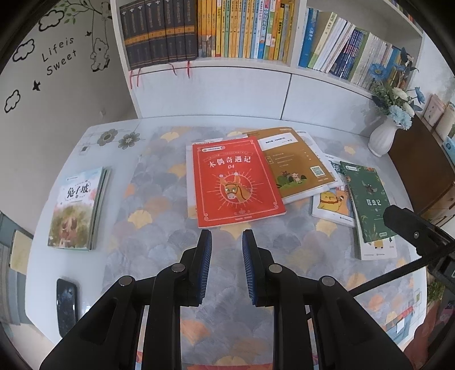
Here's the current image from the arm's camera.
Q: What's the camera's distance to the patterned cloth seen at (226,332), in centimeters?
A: 21.2 cm
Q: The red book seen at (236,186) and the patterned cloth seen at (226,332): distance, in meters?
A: 0.272 m
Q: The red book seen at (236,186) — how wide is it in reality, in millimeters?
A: 162 mm
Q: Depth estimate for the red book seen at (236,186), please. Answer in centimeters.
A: 34.9 cm
